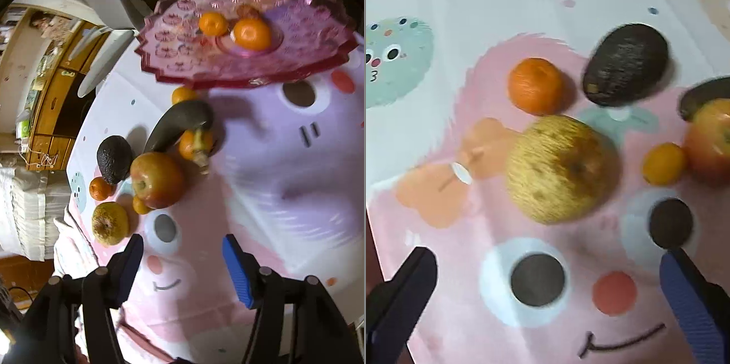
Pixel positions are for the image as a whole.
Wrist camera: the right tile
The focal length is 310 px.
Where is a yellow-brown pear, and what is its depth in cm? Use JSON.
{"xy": [561, 170], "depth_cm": 17.8}
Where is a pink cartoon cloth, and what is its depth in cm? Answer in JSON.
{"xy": [596, 330], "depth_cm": 20.5}
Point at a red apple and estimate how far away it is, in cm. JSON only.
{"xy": [723, 140], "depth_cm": 19.2}
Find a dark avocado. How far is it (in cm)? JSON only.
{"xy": [625, 63], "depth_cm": 21.3}
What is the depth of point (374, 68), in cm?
26.4
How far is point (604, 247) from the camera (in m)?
0.222
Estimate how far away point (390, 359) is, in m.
0.069
